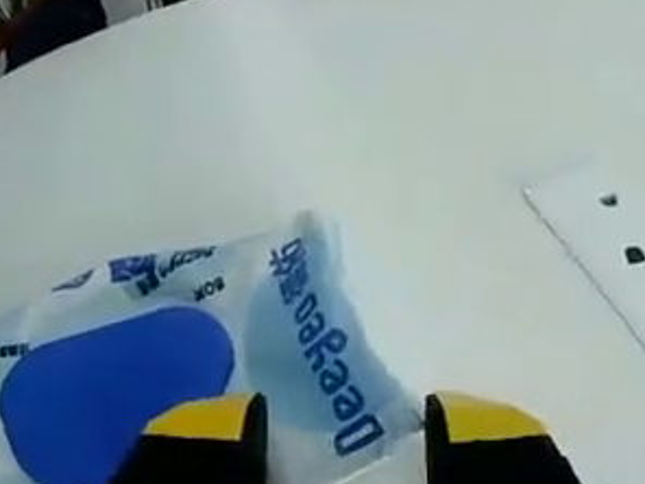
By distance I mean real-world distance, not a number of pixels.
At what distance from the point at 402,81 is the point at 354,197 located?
0.114 metres

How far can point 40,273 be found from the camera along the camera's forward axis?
0.232 meters

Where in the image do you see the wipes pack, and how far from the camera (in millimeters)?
(144, 369), 172 millimeters

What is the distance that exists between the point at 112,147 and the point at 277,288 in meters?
0.194

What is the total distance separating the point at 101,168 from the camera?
28.8cm

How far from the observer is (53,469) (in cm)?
14.4

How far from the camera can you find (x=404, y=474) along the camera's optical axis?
0.435 ft

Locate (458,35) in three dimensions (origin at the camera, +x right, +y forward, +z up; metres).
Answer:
(0.110, 0.334, 0.164)

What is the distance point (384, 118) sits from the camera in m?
0.273

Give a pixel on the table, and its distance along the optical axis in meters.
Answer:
(471, 75), 0.292 meters

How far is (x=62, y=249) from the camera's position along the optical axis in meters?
0.242

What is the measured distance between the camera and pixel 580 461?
129 millimetres

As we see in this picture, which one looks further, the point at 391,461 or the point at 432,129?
the point at 432,129

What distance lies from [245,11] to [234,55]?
10.8 centimetres

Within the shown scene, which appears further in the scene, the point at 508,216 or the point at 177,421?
the point at 508,216

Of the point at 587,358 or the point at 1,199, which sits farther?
the point at 1,199

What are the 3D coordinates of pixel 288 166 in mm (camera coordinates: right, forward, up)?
(-19, 256, 42)

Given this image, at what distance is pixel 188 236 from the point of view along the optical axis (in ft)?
0.761

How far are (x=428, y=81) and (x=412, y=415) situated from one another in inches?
8.97
